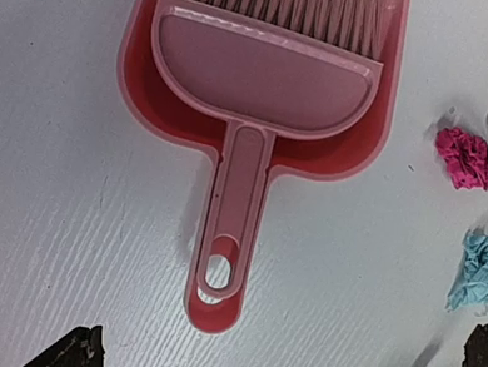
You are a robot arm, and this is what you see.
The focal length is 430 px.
If I widen the canvas only on the side opposite where the light blue scrap at (473, 287) lies relative to the gripper, do I extend the right or left edge? Answer: left
After releasing the pink dustpan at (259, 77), which way in the camera image should the wrist move to get to the pink scrap at (473, 168), right or left? Answer: right
A cursor meant for the pink dustpan was placed on the light blue scrap at (473, 287) by mistake. Which direction, as seen in this photo, corrects it: left or right? Answer: left
To drag a selection box from the center of the light blue scrap at (473, 287) to the center of the pink dustpan in top-origin pixel coordinates, would the y displacement be negative or positive? Answer: negative
